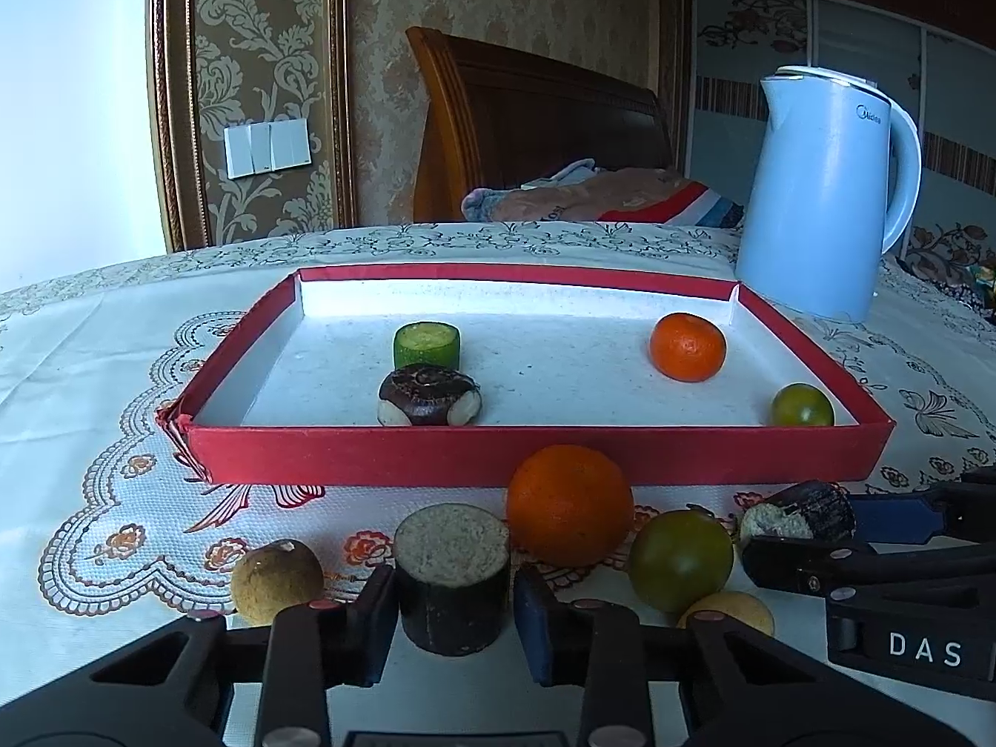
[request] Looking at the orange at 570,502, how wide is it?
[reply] 1.7 inches
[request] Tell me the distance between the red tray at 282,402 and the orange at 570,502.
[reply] 6.4 inches
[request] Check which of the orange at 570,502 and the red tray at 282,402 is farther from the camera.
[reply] the red tray
